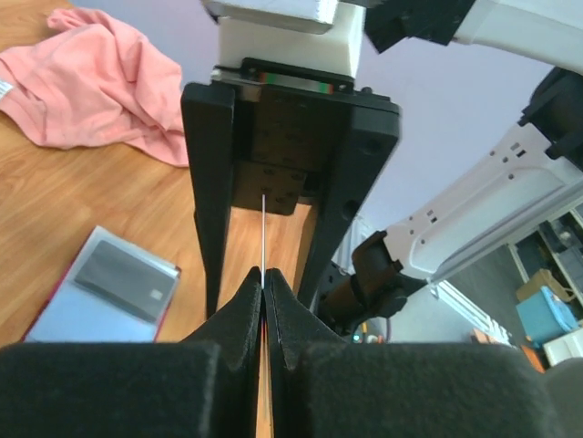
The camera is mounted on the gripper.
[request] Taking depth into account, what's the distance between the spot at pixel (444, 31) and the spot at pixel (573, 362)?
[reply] 145.7 centimeters
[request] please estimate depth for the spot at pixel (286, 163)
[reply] 20.3 centimeters
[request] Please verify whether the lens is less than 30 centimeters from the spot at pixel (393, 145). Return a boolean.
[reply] true
